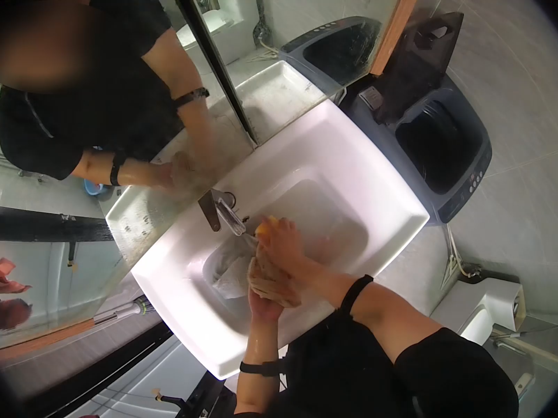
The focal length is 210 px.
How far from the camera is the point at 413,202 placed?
0.51 m

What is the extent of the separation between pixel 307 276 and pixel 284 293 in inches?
2.47

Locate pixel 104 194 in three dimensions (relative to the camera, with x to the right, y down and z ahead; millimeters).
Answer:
(-1525, -129, 1410)

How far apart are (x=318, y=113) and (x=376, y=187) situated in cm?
26.3

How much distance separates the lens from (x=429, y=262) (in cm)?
121.5

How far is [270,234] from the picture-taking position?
499mm

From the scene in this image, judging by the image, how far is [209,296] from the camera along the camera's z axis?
577 millimetres

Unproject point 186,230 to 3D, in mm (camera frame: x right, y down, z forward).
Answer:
(-260, 59, 558)

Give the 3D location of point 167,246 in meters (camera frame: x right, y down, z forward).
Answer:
(-0.326, 0.108, 0.558)

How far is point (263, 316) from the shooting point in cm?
43.4

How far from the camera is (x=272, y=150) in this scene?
0.57 metres

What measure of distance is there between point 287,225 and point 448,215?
19.70 inches

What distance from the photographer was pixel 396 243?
51.9 cm

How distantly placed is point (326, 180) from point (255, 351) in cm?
46.4

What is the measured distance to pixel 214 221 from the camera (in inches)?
15.63

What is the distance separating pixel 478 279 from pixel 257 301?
1659 millimetres

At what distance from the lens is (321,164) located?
1.857 feet
